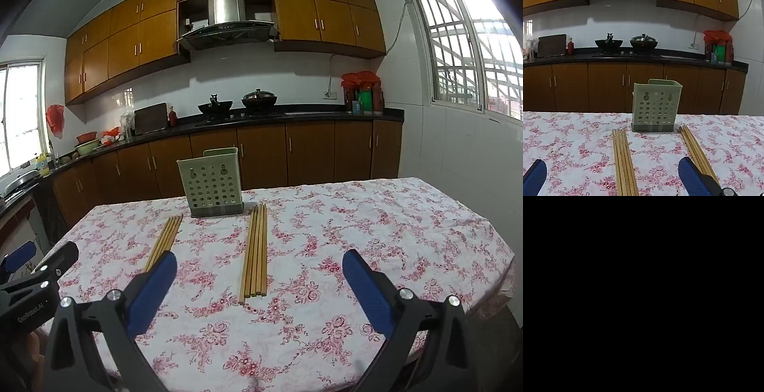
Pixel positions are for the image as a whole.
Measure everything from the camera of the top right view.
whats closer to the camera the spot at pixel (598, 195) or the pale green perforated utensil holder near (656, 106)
The spot at pixel (598, 195).
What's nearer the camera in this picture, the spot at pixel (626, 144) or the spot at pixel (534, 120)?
The spot at pixel (626, 144).
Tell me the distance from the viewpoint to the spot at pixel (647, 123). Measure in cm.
Approx. 45 centimetres.
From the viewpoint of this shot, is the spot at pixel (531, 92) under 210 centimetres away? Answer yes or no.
Yes.
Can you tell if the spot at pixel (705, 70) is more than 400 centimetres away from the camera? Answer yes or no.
No.
